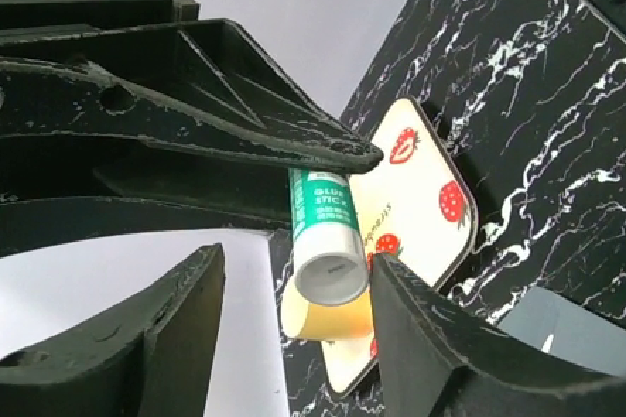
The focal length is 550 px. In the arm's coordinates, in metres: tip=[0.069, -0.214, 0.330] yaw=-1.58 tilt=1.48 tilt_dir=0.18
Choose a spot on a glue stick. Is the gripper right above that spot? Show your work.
Glue stick: pixel (329, 257)
Spot straight below the gripper: (294, 267)
Offset right in the image: about 0.012 m
Offset up in the image: about -0.001 m
Image right, in the arm's axes = (cos(yaw), sin(yaw)) = (cos(-1.58), sin(-1.58)) = (-0.009, -1.000)
Image up, in the arm's axes = (-sin(yaw), cos(yaw)) = (1.000, -0.009)
Move = offset right * image right + offset up * image up = 0.012 * (-0.009, -1.000) + (-0.001) * (1.000, -0.009) = (-0.001, -0.012) m
Goal = tip + move = (0.069, -0.214) + (-0.001, -0.012) = (0.068, -0.226) m
Length of the move = sqrt((-0.001)^2 + (-0.012)^2) = 0.012 m
Lined up (within 0.02 m)? 0.012 < 0.02, so yes
